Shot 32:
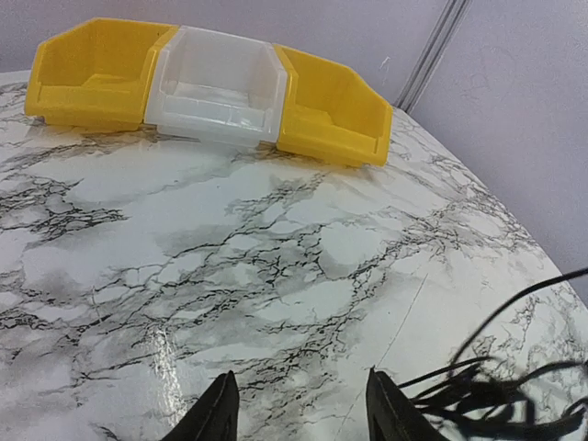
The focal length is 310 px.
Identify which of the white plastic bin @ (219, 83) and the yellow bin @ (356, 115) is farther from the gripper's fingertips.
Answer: white plastic bin
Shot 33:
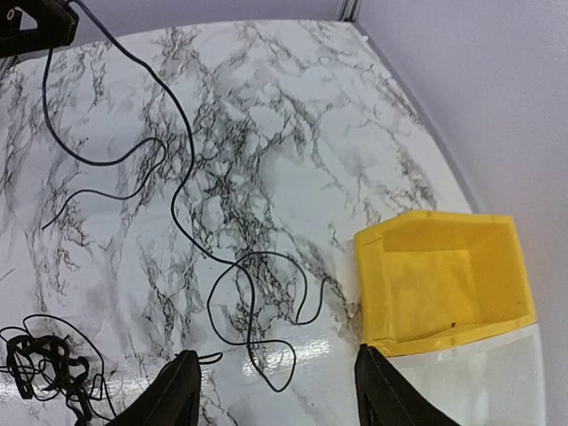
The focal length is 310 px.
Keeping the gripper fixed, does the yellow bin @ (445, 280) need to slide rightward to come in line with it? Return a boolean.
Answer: false
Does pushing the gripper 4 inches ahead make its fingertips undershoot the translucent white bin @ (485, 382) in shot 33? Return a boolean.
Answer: false
